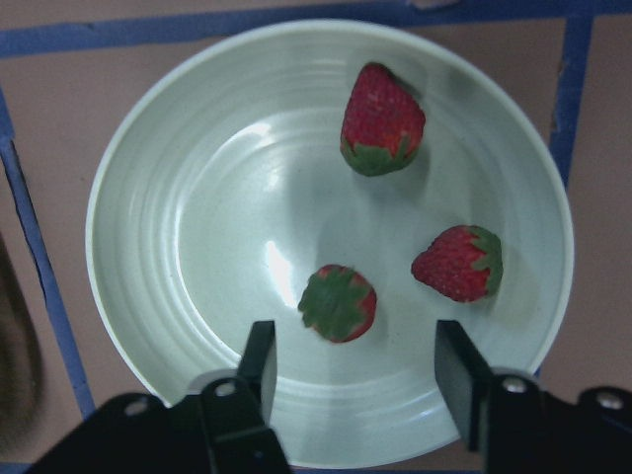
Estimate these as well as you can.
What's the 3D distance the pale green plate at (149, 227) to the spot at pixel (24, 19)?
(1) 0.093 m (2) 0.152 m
(1) 0.093 m
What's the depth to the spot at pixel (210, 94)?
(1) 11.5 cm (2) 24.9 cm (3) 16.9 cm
(3) 16.9 cm
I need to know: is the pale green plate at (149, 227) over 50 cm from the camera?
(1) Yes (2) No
(2) No
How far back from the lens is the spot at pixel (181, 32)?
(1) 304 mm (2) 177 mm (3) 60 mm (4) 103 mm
(2) 177 mm
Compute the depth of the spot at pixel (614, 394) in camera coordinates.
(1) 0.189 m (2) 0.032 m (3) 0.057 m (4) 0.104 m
(4) 0.104 m
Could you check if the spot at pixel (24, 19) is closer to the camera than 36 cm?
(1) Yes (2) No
(1) Yes
